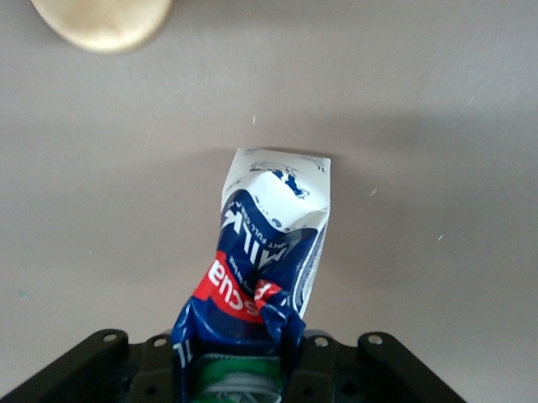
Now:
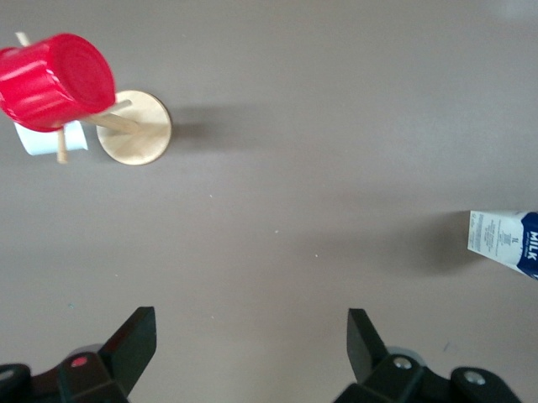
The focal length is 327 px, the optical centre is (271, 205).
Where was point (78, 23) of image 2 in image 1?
out of view
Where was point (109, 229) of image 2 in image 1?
[70, 176]
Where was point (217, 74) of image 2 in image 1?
out of view
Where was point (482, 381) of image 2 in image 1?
on the gripper
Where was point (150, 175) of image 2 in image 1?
[138, 73]
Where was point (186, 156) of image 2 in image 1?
[207, 36]
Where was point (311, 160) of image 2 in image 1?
[464, 53]
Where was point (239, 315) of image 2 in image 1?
hidden
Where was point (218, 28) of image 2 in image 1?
out of view
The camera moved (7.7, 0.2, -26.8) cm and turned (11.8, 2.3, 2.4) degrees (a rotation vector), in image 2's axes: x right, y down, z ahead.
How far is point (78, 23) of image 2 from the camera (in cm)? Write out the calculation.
Same point in image 1: out of view, so can't triangulate
Depth by eye ≈ 54.2 cm
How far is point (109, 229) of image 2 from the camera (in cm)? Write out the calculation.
Same point in image 1: (70, 176)
Lens distortion: small
Corrected for the turn = (70, 176) rotated by (-11.8, -2.3, -2.4) degrees = (51, 253)
Disparity in x = 51 - 109 = -58 px
Pixels from centre = 51 - 271 = -220 px
Depth = (focal length × move right - pixels from centre × move ahead) / disparity = (327 × 7.7 - (-220) × (-26.8)) / (-58) = (2517.9 - 5896) / (-58) = -3378.1 / (-58) = 58.2 cm
